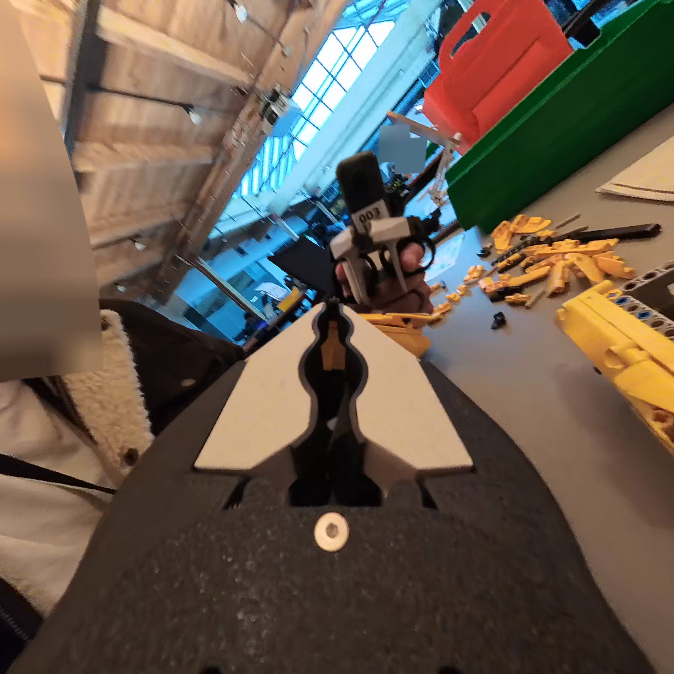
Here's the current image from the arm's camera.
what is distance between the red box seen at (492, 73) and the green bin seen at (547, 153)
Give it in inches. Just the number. 23.3
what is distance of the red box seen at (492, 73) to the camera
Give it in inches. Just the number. 29.3
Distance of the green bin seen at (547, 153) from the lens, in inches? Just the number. 14.9
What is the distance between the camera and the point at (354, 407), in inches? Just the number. 3.1
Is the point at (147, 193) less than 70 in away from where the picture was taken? No
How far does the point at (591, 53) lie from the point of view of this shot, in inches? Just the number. 17.5
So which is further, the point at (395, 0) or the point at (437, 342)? point at (395, 0)
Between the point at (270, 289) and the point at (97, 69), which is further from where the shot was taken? point at (270, 289)
